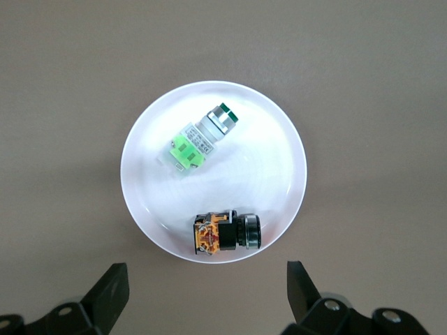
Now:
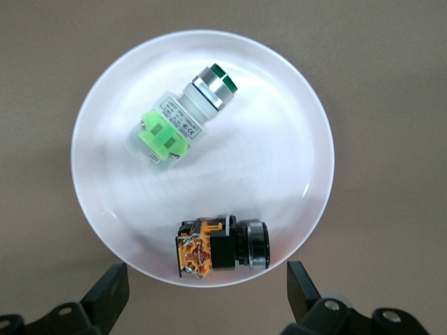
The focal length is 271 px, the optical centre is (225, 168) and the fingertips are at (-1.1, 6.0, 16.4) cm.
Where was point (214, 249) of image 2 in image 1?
[221, 233]
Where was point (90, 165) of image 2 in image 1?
[132, 172]
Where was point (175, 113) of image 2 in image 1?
[196, 136]
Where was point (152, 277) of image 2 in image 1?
[175, 255]
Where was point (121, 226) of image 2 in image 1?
[152, 217]
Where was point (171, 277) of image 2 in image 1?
[188, 255]
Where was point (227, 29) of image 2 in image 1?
[231, 78]
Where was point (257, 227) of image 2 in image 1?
[252, 218]
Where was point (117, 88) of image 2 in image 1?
[154, 119]
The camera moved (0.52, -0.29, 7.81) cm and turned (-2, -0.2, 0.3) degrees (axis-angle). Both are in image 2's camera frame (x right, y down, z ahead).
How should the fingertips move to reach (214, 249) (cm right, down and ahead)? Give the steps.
Same point in image 1: (221, 233)
Lens distortion: small
Without the rotation = (221, 233) rotated by (2, 0.2, -0.3) degrees = (222, 223)
Disparity in y = 223 - 249 = -26 px
Pixels from centre = 223 - 168 = 55 px
Depth = (focal length · move down - pixels from centre · move ahead) / disparity = (271 · (-0.29) - 55 · 7.81) / (-26) = (-78.59 - 429.55) / (-26) = -508.14 / (-26) = 19.5 cm
Right of the camera = (x - centre x) · depth / focal length = (214 - 225) · 19.5 / 271 = -0.8 cm
Down from the camera = (y - centre y) · depth / focal length = (249 - 168) · 19.5 / 271 = 5.8 cm
Offset = (right, down, depth) - fingertips = (-0.8, 5.8, 19.5) - (-1.1, 6.0, 16.4) = (0.3, -0.2, 3.1) cm
Between the fingers? no
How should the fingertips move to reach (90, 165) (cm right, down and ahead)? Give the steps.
Same point in image 1: (132, 172)
Lens distortion: small
Without the rotation = (132, 172) rotated by (2, 0.2, -0.3) degrees = (133, 163)
Disparity in x = 133 - 90 = 43 px
Pixels from centre = 133 - 225 = -92 px
Depth = (focal length · move right - pixels from centre · move ahead) / disparity = (271 · 0.52 - (-92) · 7.81) / 43 = (140.92 - (-718.52)) / 43 = 859.44 / 43 = 20.0 cm
Right of the camera = (x - centre x) · depth / focal length = (90 - 225) · 20.0 / 271 = -10.0 cm
Down from the camera = (y - centre y) · depth / focal length = (165 - 168) · 20.0 / 271 = -0.2 cm
Offset = (right, down, depth) - fingertips = (-10.0, -0.2, 20.0) - (-1.1, 6.0, 16.4) = (-8.9, -6.2, 3.6) cm
Between the fingers? no
